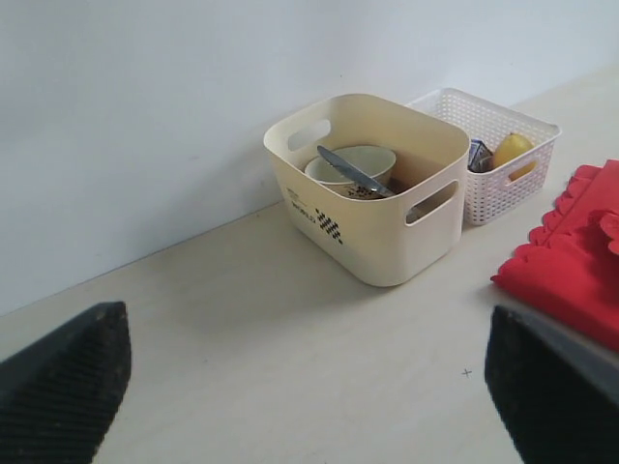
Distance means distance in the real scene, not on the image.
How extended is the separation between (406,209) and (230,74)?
29.4 cm

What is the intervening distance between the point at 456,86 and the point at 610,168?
258mm

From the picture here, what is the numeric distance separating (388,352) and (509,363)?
0.408 meters

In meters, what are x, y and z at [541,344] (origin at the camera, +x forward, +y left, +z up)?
(0.096, -0.047, -0.027)

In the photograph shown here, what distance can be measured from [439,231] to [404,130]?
157mm

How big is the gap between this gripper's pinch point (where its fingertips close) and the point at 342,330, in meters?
0.427

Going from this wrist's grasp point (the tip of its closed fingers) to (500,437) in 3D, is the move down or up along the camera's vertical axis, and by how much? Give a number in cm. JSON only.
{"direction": "down", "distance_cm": 16.2}

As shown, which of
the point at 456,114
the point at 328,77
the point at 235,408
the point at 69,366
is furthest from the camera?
the point at 456,114

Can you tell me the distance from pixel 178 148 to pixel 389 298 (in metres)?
0.337

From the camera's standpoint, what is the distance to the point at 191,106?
2.022 feet

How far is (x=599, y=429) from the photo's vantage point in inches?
3.09

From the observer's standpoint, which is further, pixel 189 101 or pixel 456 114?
pixel 456 114

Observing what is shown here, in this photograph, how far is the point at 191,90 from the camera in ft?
1.984

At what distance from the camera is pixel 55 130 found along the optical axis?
0.567 m

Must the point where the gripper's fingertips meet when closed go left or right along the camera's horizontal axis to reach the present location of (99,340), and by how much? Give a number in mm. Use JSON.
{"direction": "left", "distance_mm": 46}

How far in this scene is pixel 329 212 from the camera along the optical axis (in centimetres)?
53.9

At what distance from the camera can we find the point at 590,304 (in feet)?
1.545

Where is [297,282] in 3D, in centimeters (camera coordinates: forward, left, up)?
(60.5, 1.3, -9.1)

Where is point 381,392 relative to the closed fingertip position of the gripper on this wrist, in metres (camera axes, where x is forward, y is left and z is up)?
(0.346, -0.070, -0.145)

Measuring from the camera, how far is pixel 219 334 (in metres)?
0.565

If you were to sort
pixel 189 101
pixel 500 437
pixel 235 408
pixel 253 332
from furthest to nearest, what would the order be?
pixel 189 101 > pixel 253 332 > pixel 235 408 > pixel 500 437

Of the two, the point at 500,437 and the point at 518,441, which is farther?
the point at 500,437

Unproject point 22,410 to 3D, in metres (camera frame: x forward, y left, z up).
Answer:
(0.077, 0.046, -0.032)

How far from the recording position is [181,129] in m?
0.627

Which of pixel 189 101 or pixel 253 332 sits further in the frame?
pixel 189 101

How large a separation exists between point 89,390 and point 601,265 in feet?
1.759

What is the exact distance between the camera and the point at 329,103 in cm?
67.9
